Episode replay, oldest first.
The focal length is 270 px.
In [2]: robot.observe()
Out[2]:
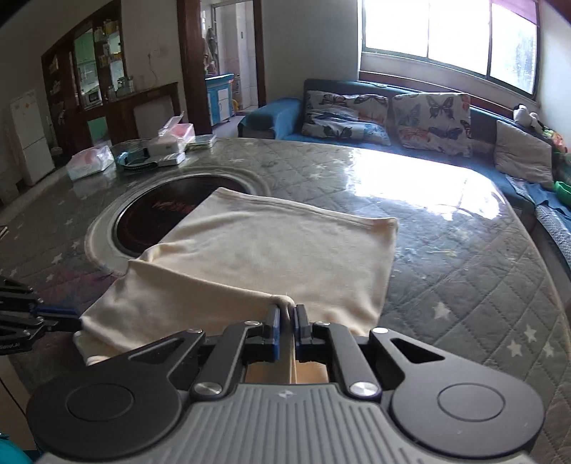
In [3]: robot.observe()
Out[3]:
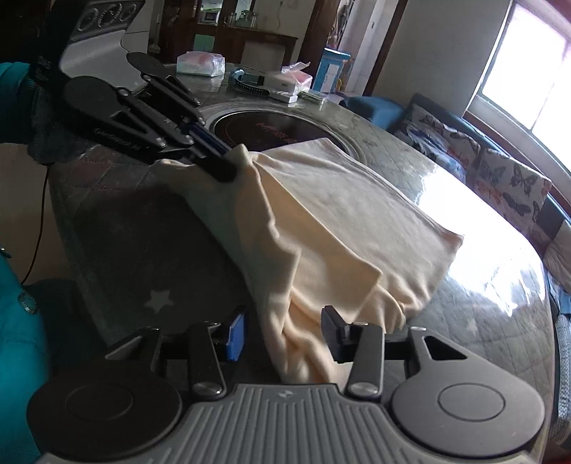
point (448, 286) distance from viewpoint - 0.26 m
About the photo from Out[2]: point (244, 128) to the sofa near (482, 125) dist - 1.77 m
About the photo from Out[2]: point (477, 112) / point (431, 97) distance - 0.43 m
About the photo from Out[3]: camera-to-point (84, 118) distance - 0.11 m
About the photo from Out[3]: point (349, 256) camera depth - 0.22 m
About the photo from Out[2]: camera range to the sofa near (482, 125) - 1.44 m
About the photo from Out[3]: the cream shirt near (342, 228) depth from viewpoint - 0.28 m
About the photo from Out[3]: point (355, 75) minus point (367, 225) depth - 3.50 m
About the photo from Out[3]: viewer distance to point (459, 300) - 0.25 m
